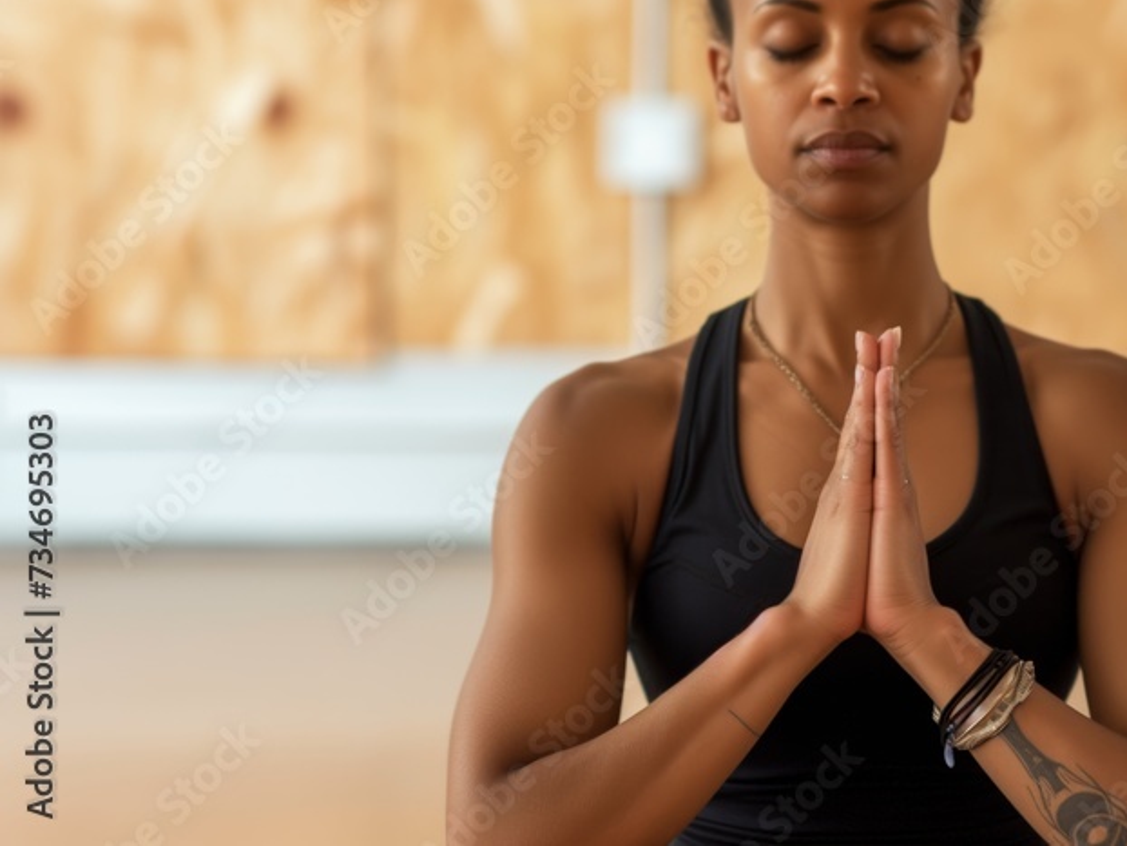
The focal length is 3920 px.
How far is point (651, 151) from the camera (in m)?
9.164
